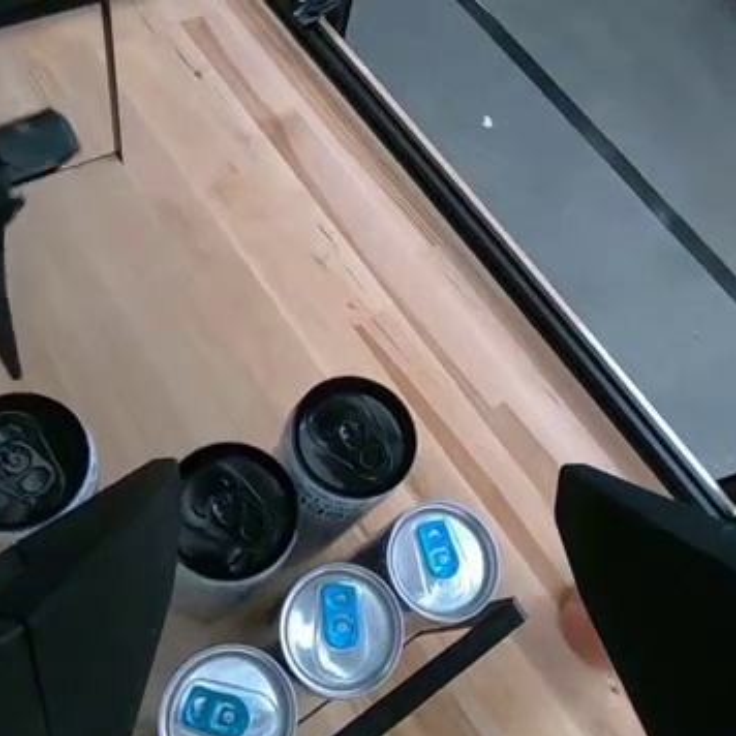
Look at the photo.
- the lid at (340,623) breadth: 5.0 centimeters
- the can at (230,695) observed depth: 25.3 centimeters
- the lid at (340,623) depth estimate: 27.0 centimeters
